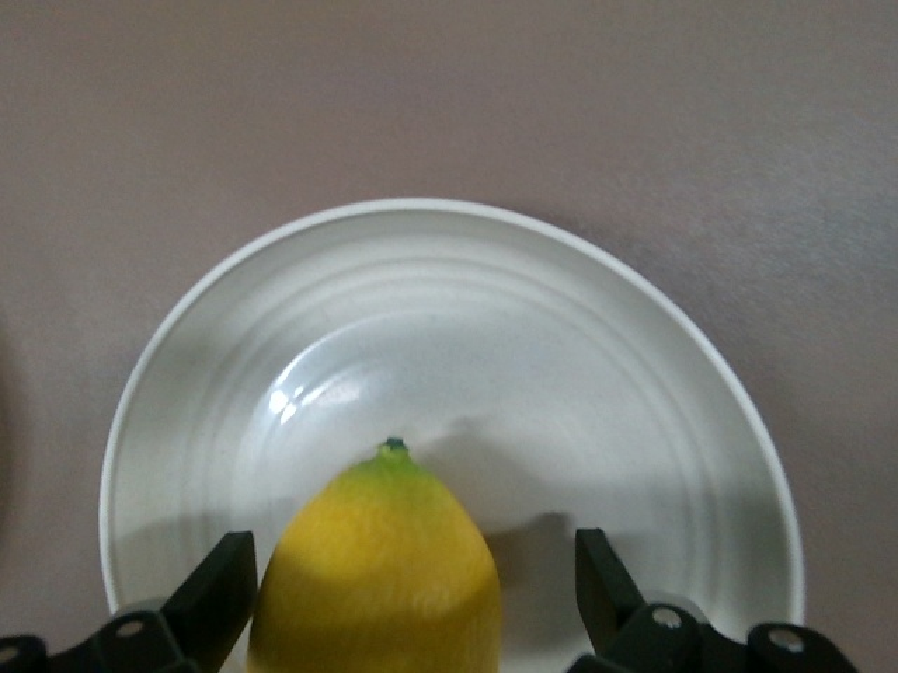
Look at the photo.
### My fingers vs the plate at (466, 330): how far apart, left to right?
1.5 cm right

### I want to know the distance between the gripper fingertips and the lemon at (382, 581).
~4.9 cm

